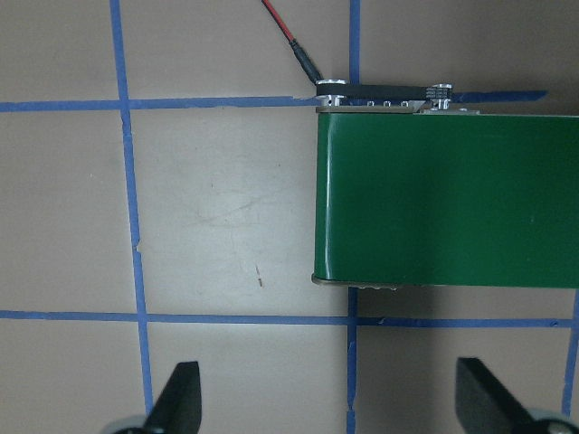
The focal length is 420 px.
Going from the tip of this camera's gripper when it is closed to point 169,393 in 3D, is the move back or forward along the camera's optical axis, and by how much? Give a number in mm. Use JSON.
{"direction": "back", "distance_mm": 37}

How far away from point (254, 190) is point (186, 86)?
0.415 feet

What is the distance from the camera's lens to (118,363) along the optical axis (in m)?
0.497

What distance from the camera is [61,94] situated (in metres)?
0.440

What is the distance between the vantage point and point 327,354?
0.477 meters

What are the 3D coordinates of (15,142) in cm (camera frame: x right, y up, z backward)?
(-29.9, 8.3, -45.2)

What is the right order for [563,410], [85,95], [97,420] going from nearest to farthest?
[85,95] → [563,410] → [97,420]

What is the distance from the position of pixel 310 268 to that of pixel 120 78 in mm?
282

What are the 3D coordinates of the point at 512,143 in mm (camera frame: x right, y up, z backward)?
(186, 64, -354)

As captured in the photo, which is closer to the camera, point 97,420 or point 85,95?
point 85,95

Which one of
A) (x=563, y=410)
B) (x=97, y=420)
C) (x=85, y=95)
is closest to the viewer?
(x=85, y=95)

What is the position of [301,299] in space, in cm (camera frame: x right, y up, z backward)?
(1.1, -9.0, -46.6)

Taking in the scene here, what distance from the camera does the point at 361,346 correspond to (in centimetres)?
47.2

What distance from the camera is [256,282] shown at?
18.36 inches

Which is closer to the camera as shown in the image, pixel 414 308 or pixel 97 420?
pixel 414 308

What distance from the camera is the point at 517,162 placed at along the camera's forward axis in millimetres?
358

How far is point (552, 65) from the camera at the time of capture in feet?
1.325

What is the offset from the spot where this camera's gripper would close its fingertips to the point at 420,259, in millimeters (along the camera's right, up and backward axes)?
(102, 21, -214)

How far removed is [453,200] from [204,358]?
1.069 feet

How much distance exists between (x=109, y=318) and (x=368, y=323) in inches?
11.69

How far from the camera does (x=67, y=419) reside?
1.696 feet

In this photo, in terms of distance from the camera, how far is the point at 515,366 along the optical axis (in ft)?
1.524

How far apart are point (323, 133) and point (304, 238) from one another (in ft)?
0.434

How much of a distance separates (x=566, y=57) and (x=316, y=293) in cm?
34.2

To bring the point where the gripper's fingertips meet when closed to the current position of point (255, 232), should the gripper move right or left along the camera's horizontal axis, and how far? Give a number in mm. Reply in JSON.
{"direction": "left", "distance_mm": 52}

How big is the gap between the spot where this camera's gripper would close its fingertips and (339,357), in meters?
0.335

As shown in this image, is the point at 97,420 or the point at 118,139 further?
the point at 97,420
